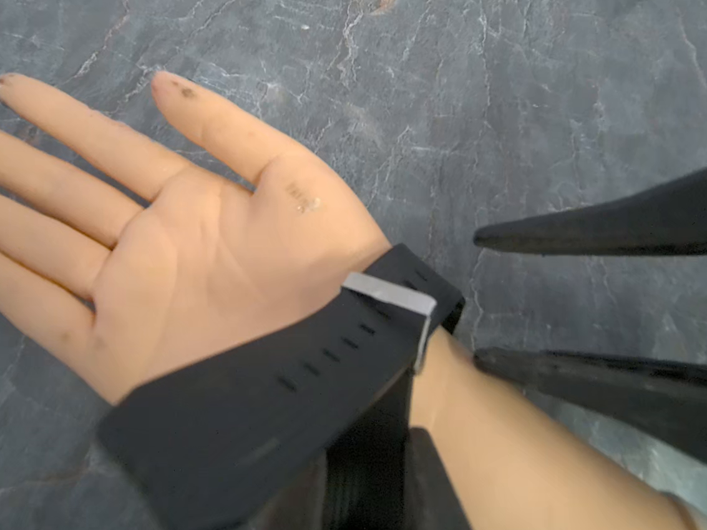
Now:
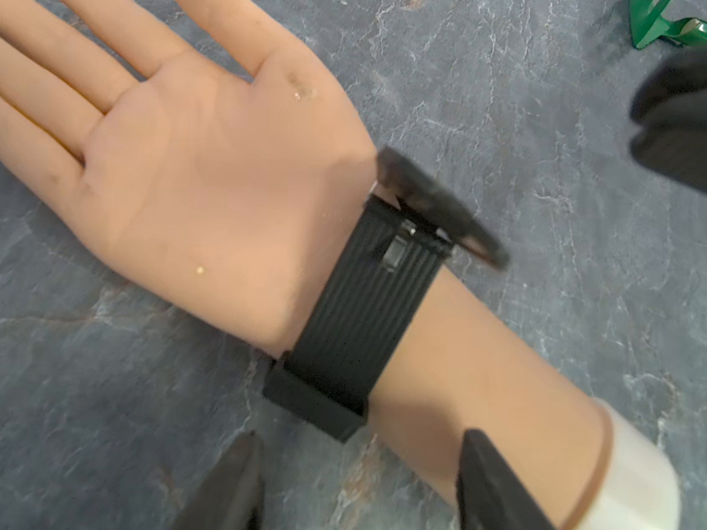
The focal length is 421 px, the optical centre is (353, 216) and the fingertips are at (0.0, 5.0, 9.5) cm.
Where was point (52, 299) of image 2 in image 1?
[45, 457]
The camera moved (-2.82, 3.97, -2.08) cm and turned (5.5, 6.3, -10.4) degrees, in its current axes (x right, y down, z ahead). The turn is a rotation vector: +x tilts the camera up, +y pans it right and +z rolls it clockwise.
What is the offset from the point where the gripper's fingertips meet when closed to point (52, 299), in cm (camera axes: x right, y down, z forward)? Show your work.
In image 1: (45, 457)
Lens distortion: small
With the camera's turn undone = (45, 457) rotated by (-5.5, -6.3, 10.4) degrees = (-106, 467)
Parallax in y = 467 - 299 = 168 px
Pixels from centre = 467 - 216 = 251 px
Depth = (focal length * move down - pixels from centre * move ahead) / parallax = (421 * 3.97 - 251 * (-2.08)) / 168 = (1671.37 - (-522.08)) / 168 = 2193.45 / 168 = 13.1 cm
Right of the camera ~ -9.4 cm
Down from the camera ~ 2.4 cm
Offset = (right, down, depth) - fingertips = (-9.4, 2.4, 13.1) - (0.0, 5.0, 9.5) = (-9.4, -2.6, 3.6) cm
Between the fingers? no
